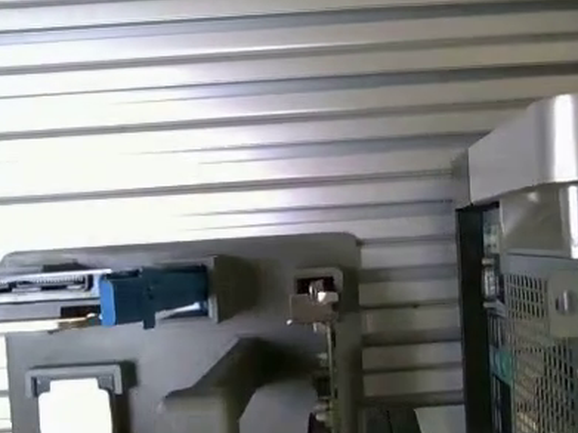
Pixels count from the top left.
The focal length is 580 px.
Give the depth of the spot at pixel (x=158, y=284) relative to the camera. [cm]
24.2 centimeters
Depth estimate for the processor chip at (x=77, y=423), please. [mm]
343 millimeters
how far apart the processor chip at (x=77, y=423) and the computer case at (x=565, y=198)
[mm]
294 millimeters
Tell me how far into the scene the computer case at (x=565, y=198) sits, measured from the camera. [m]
0.195 meters
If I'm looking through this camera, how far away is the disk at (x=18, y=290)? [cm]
21.3 centimeters
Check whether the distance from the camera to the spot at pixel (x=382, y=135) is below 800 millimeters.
yes
